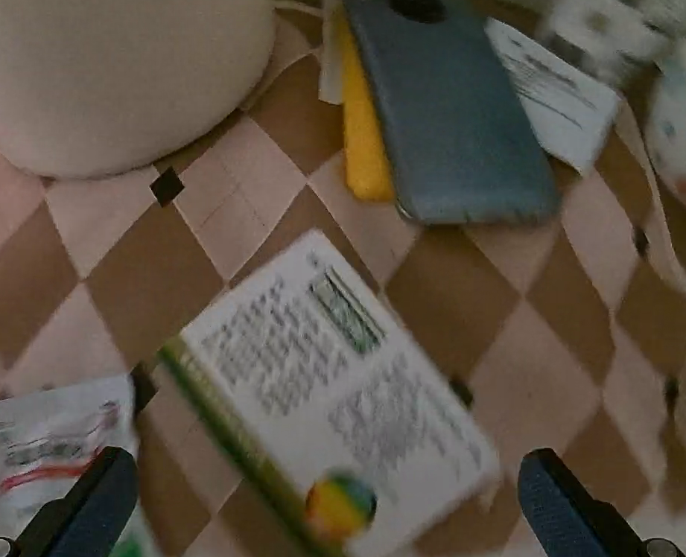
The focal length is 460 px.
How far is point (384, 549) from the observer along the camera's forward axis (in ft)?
0.42

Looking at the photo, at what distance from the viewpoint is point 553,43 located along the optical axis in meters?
0.21

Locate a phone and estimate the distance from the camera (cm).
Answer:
(448, 104), 19.0 cm

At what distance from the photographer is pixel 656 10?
0.16 m

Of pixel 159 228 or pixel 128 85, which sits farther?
pixel 159 228

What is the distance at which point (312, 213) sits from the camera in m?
0.18

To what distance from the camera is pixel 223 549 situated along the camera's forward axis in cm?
13.2

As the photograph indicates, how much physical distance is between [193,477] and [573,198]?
0.655 ft

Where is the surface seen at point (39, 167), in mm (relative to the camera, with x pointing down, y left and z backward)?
(-48, 123, -154)

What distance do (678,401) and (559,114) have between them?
0.15 m

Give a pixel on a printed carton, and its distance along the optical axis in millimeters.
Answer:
(330,409), 139 millimeters

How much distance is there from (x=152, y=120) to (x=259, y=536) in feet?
0.51

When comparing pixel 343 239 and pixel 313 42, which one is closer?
pixel 343 239

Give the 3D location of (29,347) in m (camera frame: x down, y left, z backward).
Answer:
(0.024, 0.123, -0.148)

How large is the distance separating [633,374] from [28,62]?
25.4 cm

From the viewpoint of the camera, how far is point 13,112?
0.12 m

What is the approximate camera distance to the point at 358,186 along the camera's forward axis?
0.578 feet

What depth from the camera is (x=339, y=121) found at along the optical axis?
0.19m
